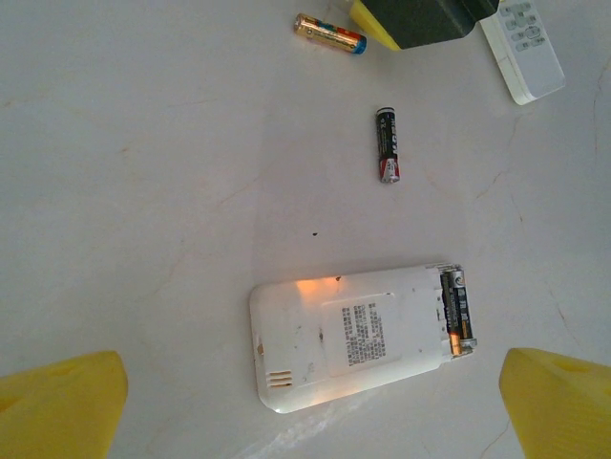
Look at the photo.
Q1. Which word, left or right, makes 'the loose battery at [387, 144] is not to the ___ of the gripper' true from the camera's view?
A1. Left

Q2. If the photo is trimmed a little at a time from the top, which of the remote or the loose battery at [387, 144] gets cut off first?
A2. The loose battery

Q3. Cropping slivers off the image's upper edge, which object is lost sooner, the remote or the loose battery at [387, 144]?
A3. The loose battery

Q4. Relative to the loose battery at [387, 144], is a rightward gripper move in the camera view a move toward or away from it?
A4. Toward

